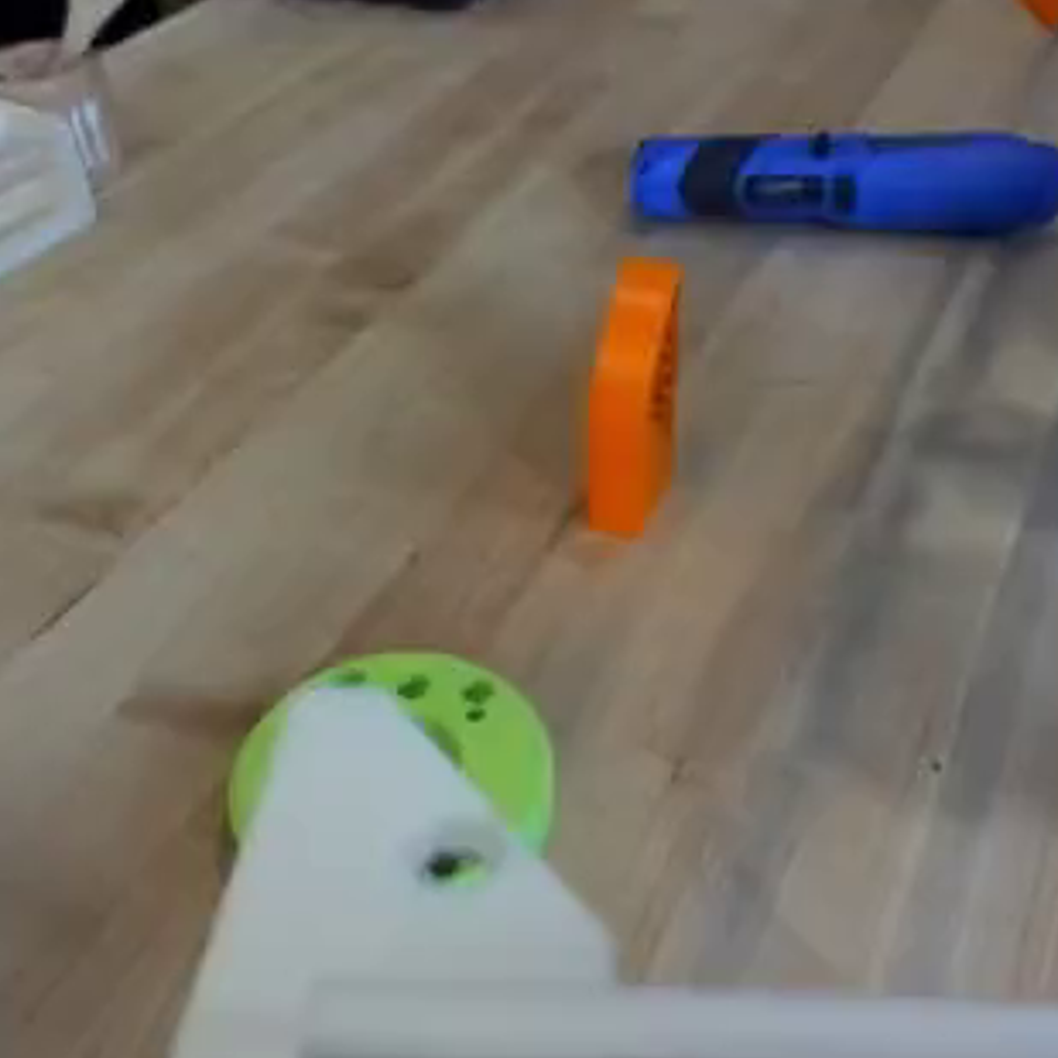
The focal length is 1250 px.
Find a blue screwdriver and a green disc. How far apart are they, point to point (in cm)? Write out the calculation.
Blue screwdriver: pixel (878, 183), depth ~ 58.6 cm
Green disc: pixel (460, 700), depth ~ 36.9 cm
Gap across the image ~ 27.7 cm
Depth gap = 58.6 - 36.9 = 21.7 cm
Total distance = sqrt(gap across the image**2 + depth gap**2) = sqrt(27.7**2 + 21.7**2) = 35.2 cm
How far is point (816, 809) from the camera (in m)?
0.363
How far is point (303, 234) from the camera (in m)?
0.618
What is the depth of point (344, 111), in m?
0.729
